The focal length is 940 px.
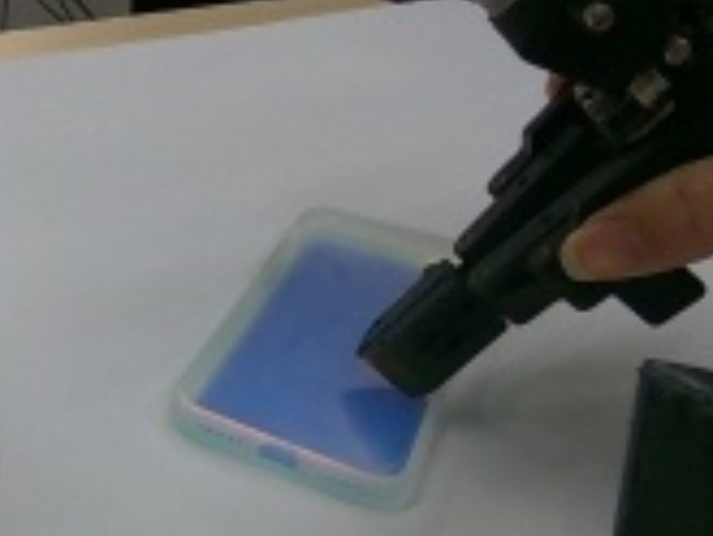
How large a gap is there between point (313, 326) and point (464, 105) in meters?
0.266

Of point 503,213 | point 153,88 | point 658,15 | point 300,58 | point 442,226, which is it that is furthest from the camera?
point 300,58

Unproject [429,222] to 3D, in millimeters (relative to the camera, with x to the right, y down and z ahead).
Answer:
(30, -19, 430)

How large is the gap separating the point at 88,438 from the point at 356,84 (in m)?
0.352

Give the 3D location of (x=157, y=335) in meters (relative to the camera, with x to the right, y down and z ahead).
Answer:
(-0.068, 0.023, 0.315)

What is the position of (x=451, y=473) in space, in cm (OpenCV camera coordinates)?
(2.7, 6.1, 28.7)

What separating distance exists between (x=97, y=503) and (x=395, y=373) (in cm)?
10.2

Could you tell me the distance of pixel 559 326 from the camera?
37.4 centimetres

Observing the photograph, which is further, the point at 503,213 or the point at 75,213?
the point at 75,213

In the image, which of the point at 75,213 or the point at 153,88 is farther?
the point at 153,88

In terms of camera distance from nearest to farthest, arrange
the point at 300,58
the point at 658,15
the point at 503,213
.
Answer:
the point at 658,15, the point at 503,213, the point at 300,58

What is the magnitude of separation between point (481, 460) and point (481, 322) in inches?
1.71

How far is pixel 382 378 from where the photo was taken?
12.52 inches

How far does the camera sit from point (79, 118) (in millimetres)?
456

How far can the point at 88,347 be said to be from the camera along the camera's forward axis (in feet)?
0.986

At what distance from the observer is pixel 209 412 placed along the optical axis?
0.285 meters

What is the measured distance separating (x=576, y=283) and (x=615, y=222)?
1.05 inches

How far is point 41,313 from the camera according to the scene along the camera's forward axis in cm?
31.1

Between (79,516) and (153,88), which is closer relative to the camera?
(79,516)

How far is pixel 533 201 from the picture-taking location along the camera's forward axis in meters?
0.287

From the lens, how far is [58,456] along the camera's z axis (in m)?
0.254

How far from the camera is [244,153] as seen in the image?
0.457 meters

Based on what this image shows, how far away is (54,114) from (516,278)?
0.280 m
